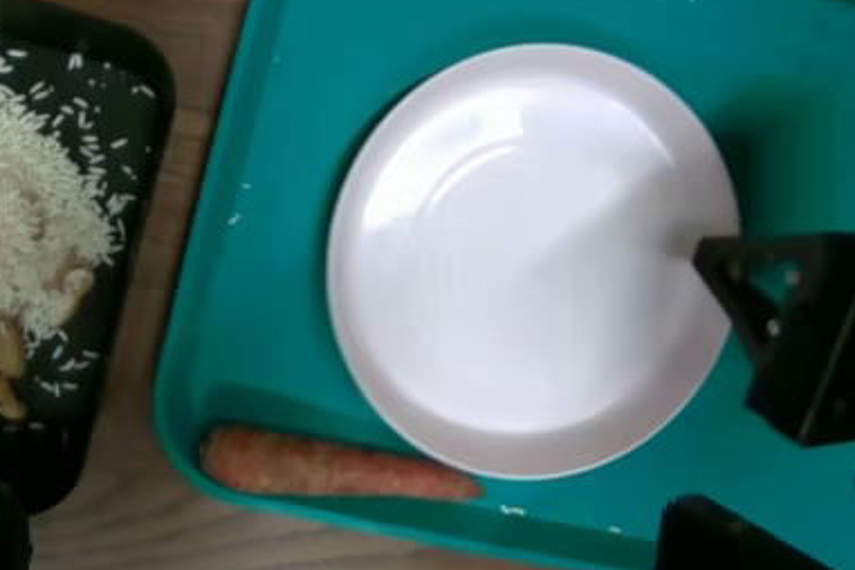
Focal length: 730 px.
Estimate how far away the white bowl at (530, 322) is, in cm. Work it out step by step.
Real size: about 19.2 cm
Edges: (532, 46), (532, 476)
Size in the image = 476 - 46 = 430 px
Distance = focal length * real size / size in the image = 730 * 19.2 / 430 = 32.6 cm
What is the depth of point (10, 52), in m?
0.289
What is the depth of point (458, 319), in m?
0.327
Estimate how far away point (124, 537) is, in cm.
31.9
